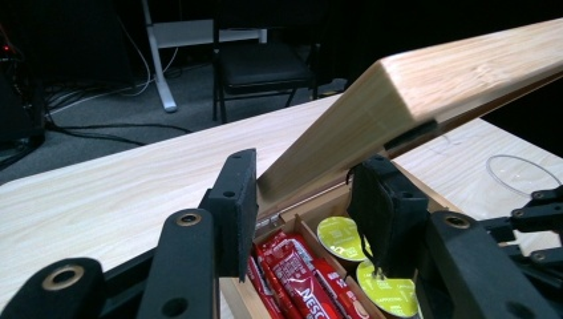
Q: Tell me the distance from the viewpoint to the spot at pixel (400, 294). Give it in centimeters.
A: 22.2
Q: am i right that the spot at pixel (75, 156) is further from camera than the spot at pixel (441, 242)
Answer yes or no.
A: yes
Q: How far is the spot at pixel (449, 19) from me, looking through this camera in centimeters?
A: 115.3
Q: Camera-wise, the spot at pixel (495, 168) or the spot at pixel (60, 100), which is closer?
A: spot at pixel (495, 168)
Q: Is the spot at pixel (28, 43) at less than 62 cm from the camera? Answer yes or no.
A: no
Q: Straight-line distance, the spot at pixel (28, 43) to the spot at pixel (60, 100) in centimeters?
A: 32.5
